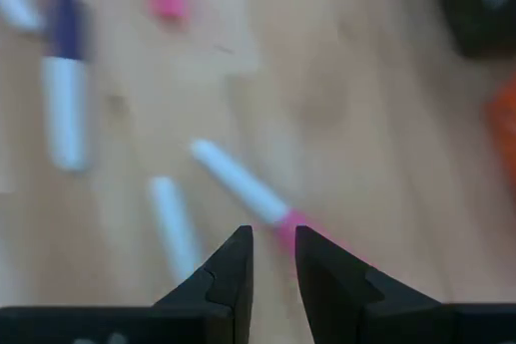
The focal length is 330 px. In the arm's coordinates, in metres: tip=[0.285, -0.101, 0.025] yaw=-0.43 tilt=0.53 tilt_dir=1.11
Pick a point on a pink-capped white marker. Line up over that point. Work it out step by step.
Pink-capped white marker: at (247, 189)
Spot straight below the gripper: (264, 236)
Offset right in the image ≈ -0.007 m
Offset up in the image ≈ 0.021 m
Image right, in the arm's axes = (cos(yaw), sin(yaw)) = (cos(-0.43), sin(-0.43)) = (0.909, -0.417)
Image up, in the arm's axes = (-sin(yaw), cos(yaw)) = (0.417, 0.909)
Move = offset right * image right + offset up * image up = -0.007 * (0.909, -0.417) + 0.021 * (0.417, 0.909) = (0.002, 0.022) m
New position = tip + move = (0.285, -0.101) + (0.002, 0.022) = (0.287, -0.079) m
Distance to move = sqrt(0.002^2 + 0.022^2) = 0.022 m
Lined up before moving (within 0.02 m)? 0.022 >= 0.02, so no
